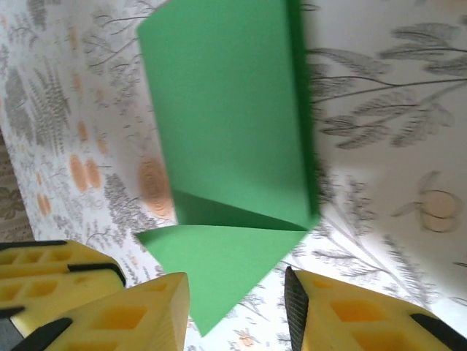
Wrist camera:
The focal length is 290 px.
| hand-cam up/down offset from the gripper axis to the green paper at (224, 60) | up by 6.4cm |
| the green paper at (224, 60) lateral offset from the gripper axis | left by 0.6cm |
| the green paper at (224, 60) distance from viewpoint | 12.7cm |
